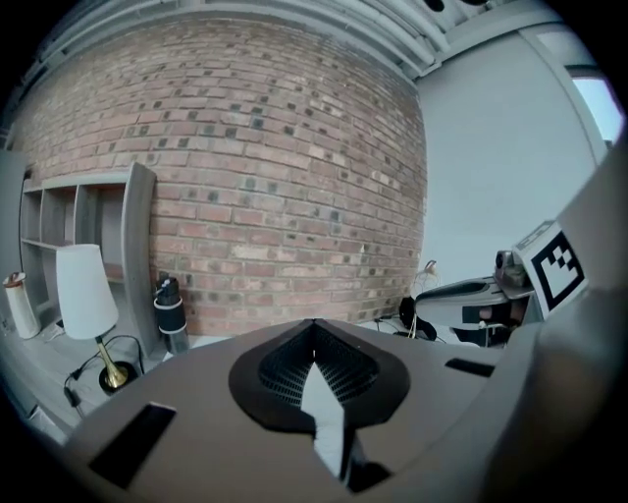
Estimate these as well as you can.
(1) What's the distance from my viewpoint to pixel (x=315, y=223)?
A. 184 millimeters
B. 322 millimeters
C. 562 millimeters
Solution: C
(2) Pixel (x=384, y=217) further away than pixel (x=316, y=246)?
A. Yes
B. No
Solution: A
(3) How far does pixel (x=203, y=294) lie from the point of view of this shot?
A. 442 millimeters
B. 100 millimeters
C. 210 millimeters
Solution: A
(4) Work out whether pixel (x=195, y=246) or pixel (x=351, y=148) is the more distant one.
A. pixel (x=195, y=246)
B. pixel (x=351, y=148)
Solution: B
